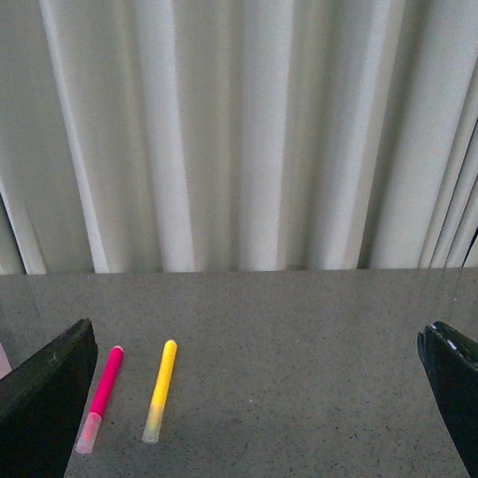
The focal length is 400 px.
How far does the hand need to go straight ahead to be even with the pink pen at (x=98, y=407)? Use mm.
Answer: Approx. 197 mm.
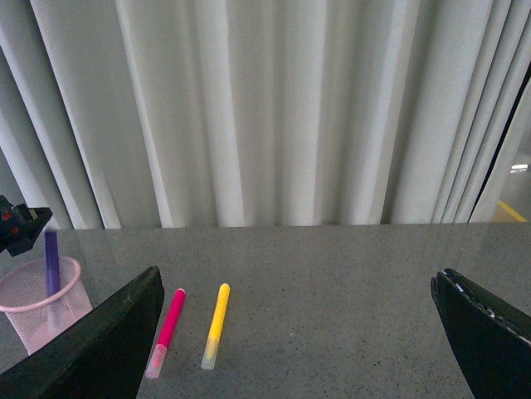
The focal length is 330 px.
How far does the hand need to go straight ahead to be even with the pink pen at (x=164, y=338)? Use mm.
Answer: Approx. 199 mm.
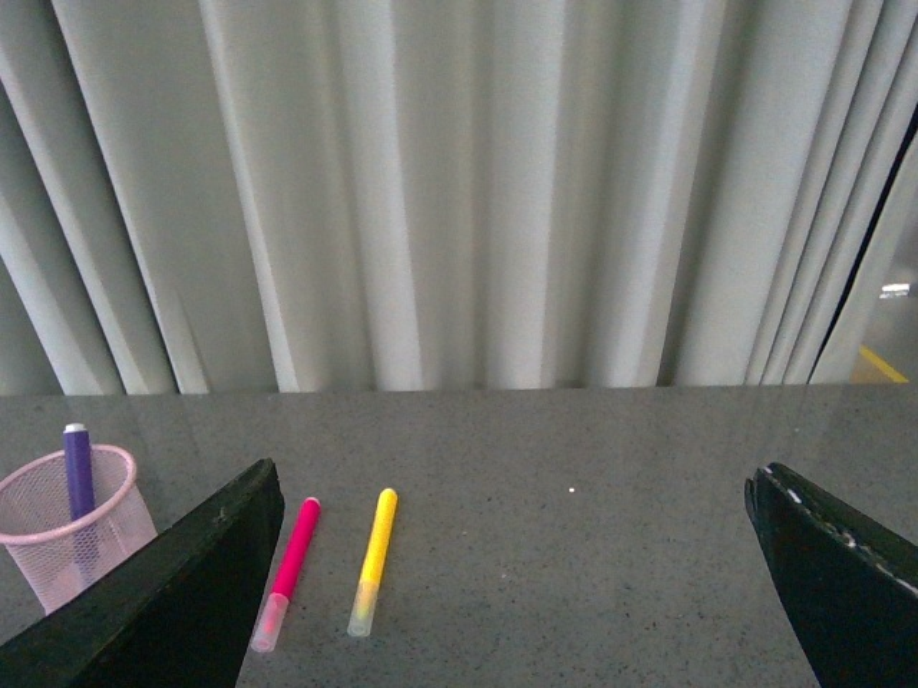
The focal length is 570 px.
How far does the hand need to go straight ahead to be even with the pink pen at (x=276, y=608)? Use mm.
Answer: Approx. 180 mm.
